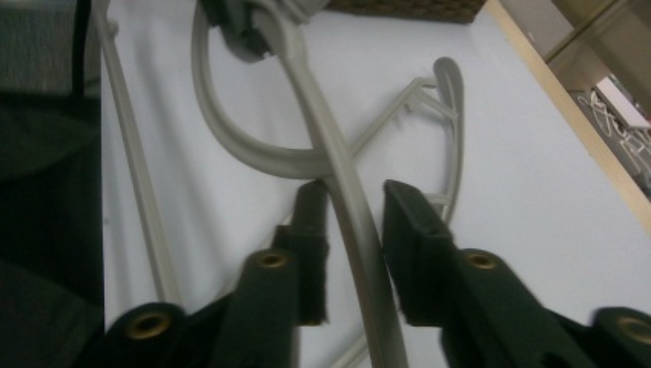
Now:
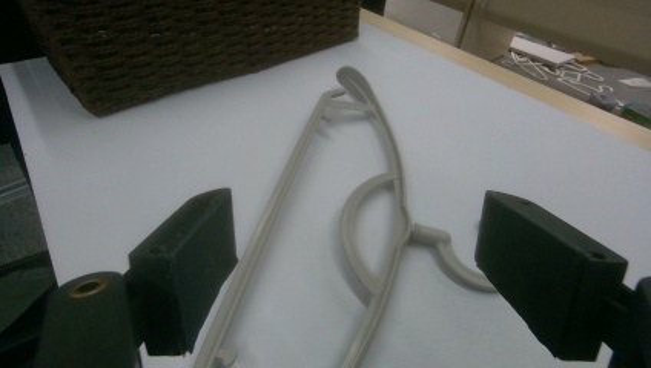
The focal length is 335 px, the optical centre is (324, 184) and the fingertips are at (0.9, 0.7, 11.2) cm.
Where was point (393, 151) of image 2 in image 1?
[456, 174]
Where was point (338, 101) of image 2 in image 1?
[425, 94]
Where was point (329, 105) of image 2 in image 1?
[416, 93]
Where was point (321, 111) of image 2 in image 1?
[407, 98]
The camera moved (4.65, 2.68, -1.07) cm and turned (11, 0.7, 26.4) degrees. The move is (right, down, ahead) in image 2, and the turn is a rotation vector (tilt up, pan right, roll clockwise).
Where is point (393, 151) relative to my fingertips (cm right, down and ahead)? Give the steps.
In image 1: (456, 174)
Lens distortion: small
With the camera's turn undone = (456, 174) rotated by (-11, -0.7, -26.4) degrees = (447, 180)
Shift in x = 447 - 393 = 54 px
Pixels from centre = 447 - 324 = 123 px
Depth = (focal length * move right - pixels from centre * move ahead) / shift = (335 * 4.65 - 123 * (-1.07)) / 54 = (1557.75 - (-131.61)) / 54 = 1689.36 / 54 = 31.3 cm
Right of the camera = (x - centre x) * depth / focal length = (393 - 324) * 31.3 / 335 = 6.4 cm
Down from the camera = (y - centre y) * depth / focal length = (151 - 184) * 31.3 / 335 = -3.1 cm
From the fingertips = (right, down, depth) - fingertips = (6.4, -3.1, 31.3) - (0.9, 0.7, 11.2) = (5.5, -3.8, 20.1) cm
If I closed now, would that point be between the fingertips? no
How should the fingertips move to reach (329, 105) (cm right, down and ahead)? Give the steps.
In image 1: (416, 93)
Lens distortion: small
With the camera's turn undone = (416, 93) rotated by (-11, -0.7, -26.4) degrees = (374, 129)
Shift in x = 374 - 329 = 45 px
Pixels from centre = 374 - 324 = 50 px
Depth = (focal length * move right - pixels from centre * move ahead) / shift = (335 * 4.65 - 50 * (-1.07)) / 45 = (1557.75 - (-53.5)) / 45 = 1611.25 / 45 = 35.8 cm
Right of the camera = (x - centre x) * depth / focal length = (329 - 324) * 35.8 / 335 = 0.5 cm
Down from the camera = (y - centre y) * depth / focal length = (105 - 184) * 35.8 / 335 = -8.4 cm
From the fingertips = (right, down, depth) - fingertips = (0.5, -8.4, 35.8) - (0.9, 0.7, 11.2) = (-0.4, -9.1, 24.6) cm
If I closed now, would that point be between the fingertips? no
